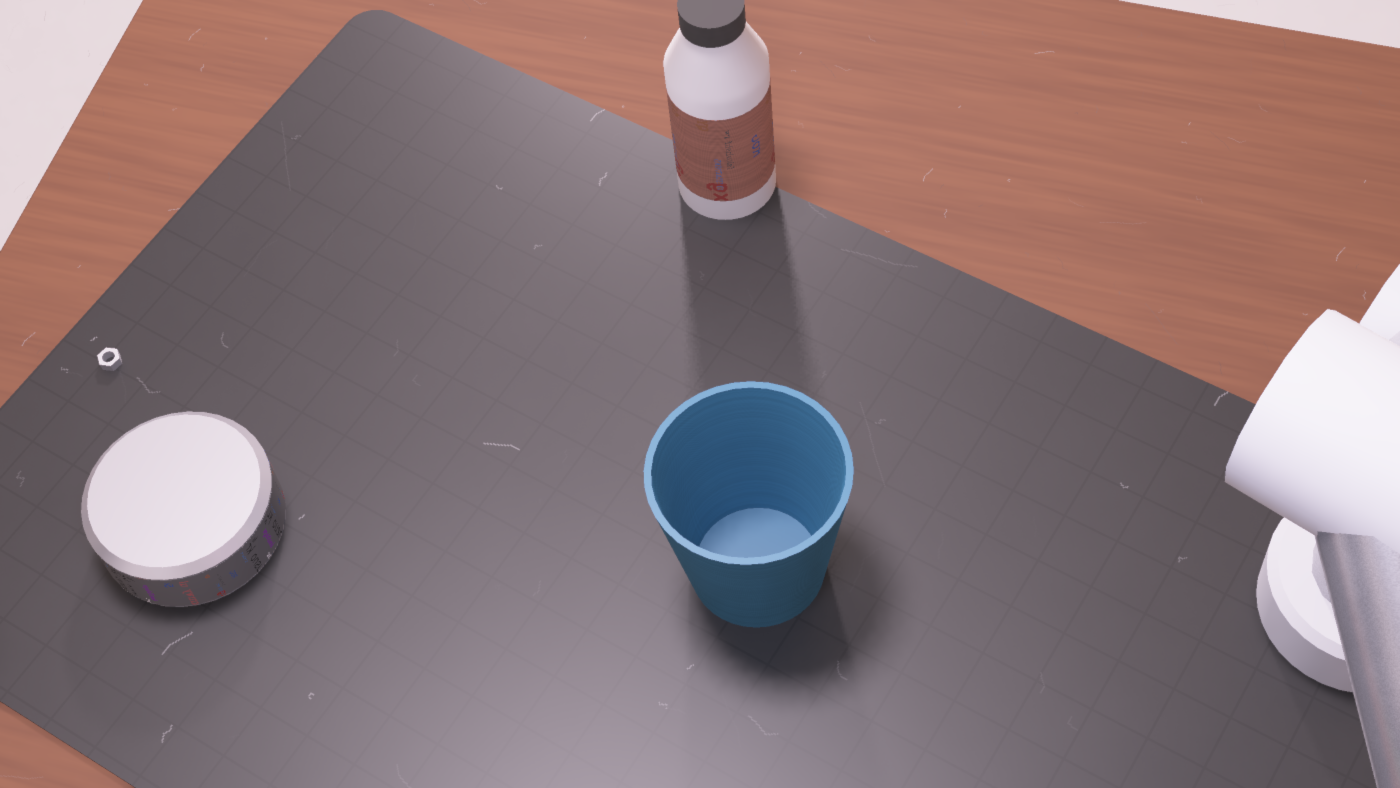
[INFO] range to the nut: 0.993m
[INFO] object width the can: 0.084m
[INFO] the nut at (107, 355) ↔ the bottle at (720, 110) distance: 0.318m
